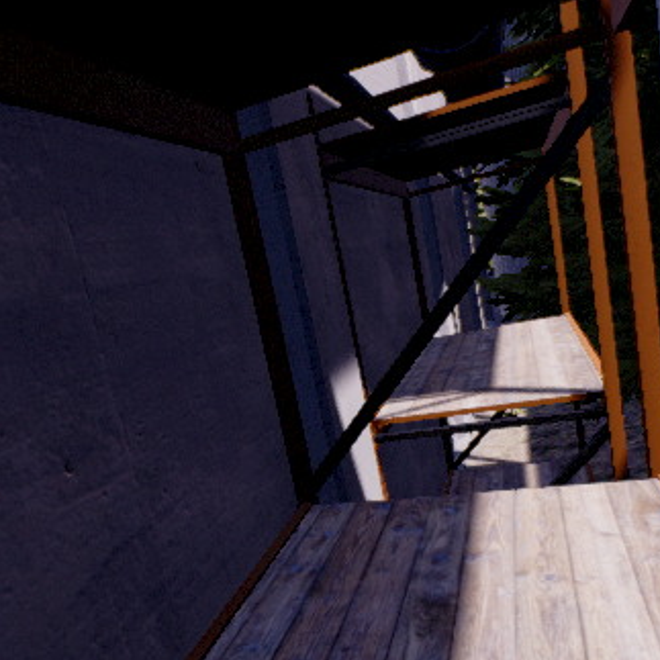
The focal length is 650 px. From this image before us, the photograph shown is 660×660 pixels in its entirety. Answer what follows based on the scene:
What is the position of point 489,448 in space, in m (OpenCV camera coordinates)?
(2.65, 2.06, 11.26)

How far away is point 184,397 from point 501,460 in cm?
863

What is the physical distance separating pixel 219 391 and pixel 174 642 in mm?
1187

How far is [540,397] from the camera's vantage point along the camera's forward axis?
5148 millimetres

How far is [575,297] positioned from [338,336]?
8497 mm

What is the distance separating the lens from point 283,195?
12.9 feet

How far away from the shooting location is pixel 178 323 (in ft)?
9.31

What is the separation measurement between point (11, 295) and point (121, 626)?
1145mm

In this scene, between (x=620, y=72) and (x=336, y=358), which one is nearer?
(x=620, y=72)

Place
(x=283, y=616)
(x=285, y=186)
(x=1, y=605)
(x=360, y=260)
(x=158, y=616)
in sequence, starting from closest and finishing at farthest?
(x=1, y=605) → (x=158, y=616) → (x=283, y=616) → (x=285, y=186) → (x=360, y=260)

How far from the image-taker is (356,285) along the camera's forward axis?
6.24 metres

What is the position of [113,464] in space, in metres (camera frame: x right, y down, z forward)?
(-0.76, 0.47, 2.19)

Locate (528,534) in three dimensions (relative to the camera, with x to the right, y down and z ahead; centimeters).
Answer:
(85, 90, 286)

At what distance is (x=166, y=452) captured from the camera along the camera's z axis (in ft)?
8.32

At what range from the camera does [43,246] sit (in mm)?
2077

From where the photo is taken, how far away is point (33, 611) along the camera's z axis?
5.56 feet

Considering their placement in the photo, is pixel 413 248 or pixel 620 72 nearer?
pixel 620 72

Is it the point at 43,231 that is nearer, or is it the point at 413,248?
the point at 43,231

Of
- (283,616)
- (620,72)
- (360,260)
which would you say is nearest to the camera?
(283,616)

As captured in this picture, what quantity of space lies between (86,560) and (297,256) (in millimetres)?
2394

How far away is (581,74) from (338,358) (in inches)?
93.9

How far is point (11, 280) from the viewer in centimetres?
190

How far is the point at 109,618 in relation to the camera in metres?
2.00
